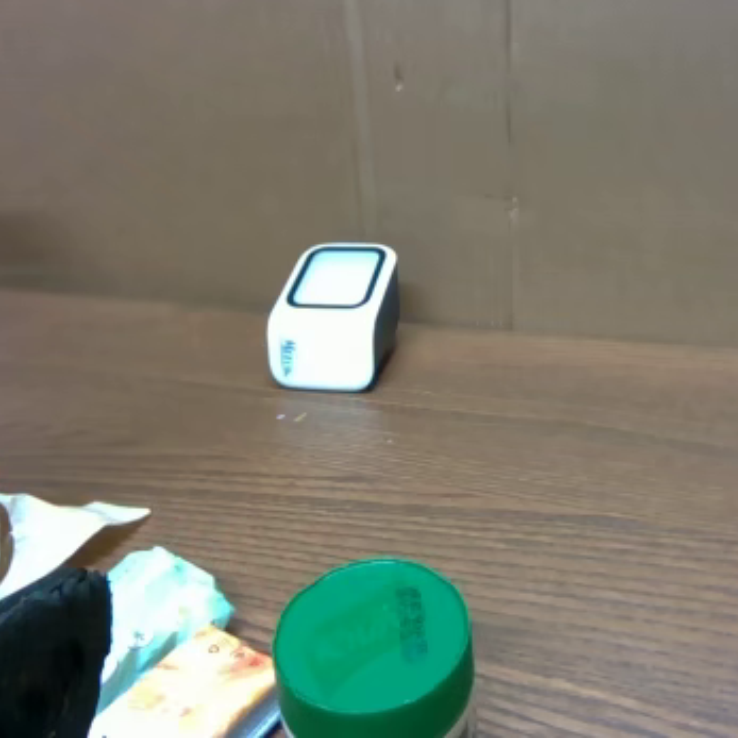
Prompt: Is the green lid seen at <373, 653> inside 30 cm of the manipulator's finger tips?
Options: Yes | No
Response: Yes

